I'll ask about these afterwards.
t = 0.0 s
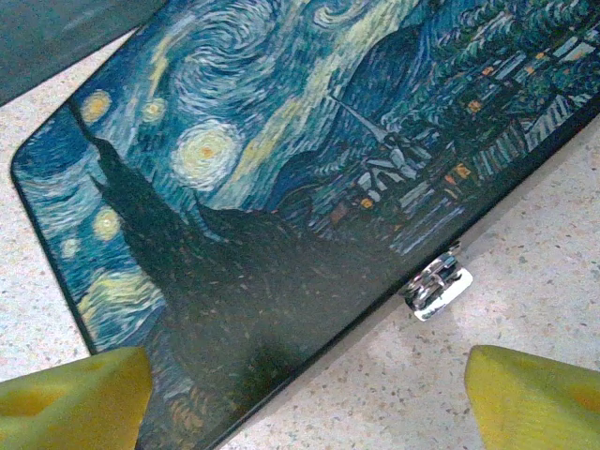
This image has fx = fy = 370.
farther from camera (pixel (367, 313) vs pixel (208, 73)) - pixel (208, 73)
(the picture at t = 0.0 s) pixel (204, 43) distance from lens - 16.2 centimetres
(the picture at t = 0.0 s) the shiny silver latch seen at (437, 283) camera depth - 13.8 centimetres
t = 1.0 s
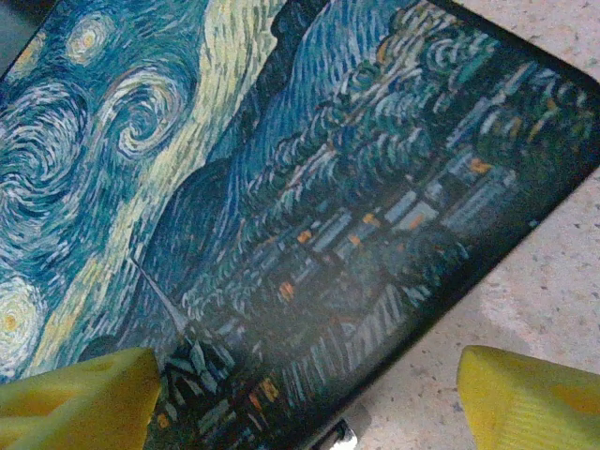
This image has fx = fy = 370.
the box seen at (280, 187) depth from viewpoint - 9.2 centimetres
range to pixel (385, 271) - 8.0 centimetres
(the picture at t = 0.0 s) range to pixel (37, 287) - 27.5 centimetres
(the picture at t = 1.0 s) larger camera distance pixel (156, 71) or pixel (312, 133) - pixel (156, 71)
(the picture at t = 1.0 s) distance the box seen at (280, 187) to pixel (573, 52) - 14.7 centimetres
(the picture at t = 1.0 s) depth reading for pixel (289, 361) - 8.4 centimetres
